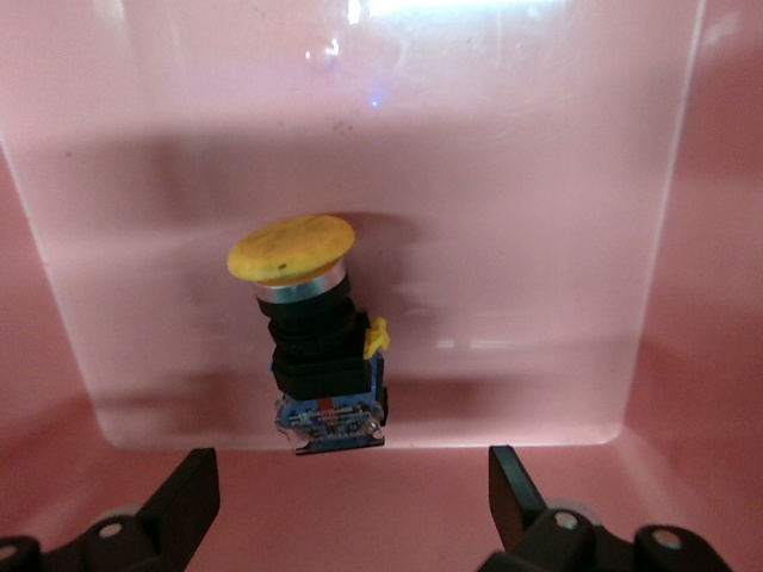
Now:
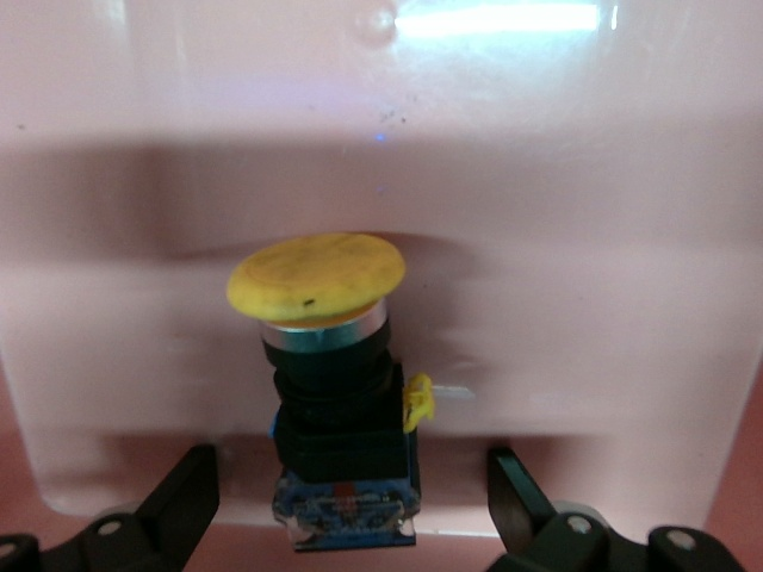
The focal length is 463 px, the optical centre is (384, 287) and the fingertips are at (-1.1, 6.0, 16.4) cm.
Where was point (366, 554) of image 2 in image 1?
[349, 456]
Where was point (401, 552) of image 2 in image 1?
[376, 453]
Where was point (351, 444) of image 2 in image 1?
[326, 368]
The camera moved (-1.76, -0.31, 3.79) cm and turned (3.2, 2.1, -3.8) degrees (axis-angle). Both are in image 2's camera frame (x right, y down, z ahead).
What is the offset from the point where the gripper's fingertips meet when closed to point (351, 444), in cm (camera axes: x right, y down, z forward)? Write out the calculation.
Match in image 1: (326, 368)
Lens distortion: small
Corrected for the turn = (326, 368) rotated by (-3.2, -2.1, 3.8) degrees = (302, 391)
Disparity in y = 391 - 444 = -53 px
Pixels from centre = 391 - 287 = 104 px
Depth = (focal length × move down - pixels from centre × move ahead) / disparity = (463 × (-0.31) - 104 × 3.79) / (-53) = (-143.53 - 394.16) / (-53) = -537.69 / (-53) = 10.1 cm
Right of the camera = (x - centre x) × depth / focal length = (351 - 384) × 10.1 / 463 = -0.7 cm
Down from the camera = (y - centre y) × depth / focal length = (444 - 287) × 10.1 / 463 = 3.4 cm
From the fingertips = (right, down, depth) - fingertips = (-0.7, 3.4, 10.1) - (-1.1, 6.0, 16.4) = (0.4, -2.6, -6.3) cm
Would closing now pinch that exact spot? no
